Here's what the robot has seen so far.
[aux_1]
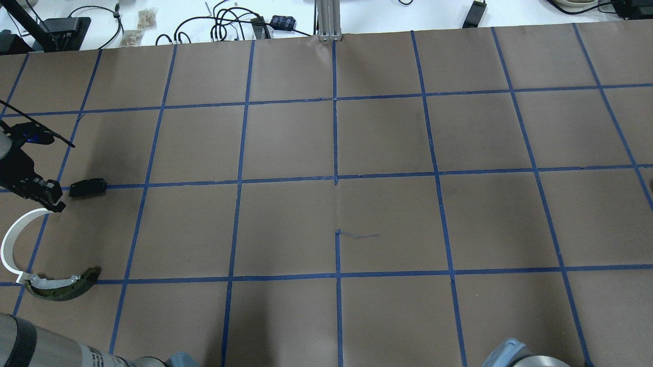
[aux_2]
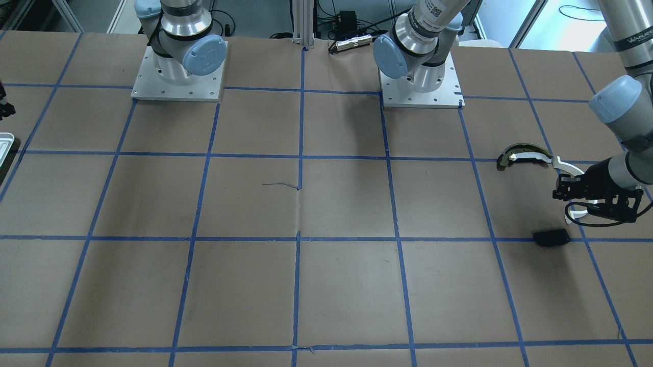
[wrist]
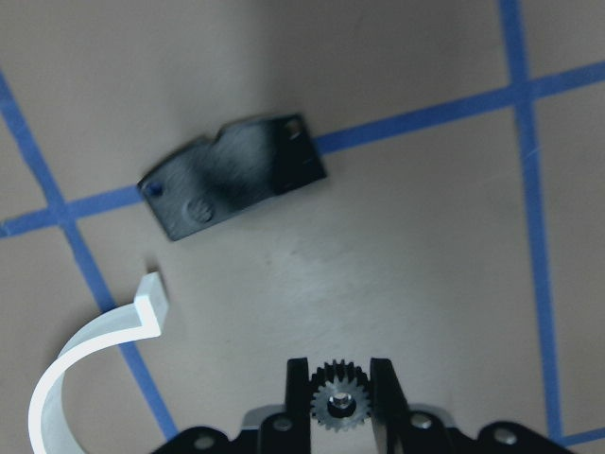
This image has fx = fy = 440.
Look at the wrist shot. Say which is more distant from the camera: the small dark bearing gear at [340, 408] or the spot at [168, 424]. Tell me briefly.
My answer is the spot at [168, 424].
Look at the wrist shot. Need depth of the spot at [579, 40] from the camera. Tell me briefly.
About 0.207 m from the camera.
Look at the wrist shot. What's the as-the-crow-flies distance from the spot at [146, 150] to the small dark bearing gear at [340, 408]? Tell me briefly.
My estimate is 0.150 m.
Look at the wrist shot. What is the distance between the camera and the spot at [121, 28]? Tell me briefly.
Close to 0.197 m.
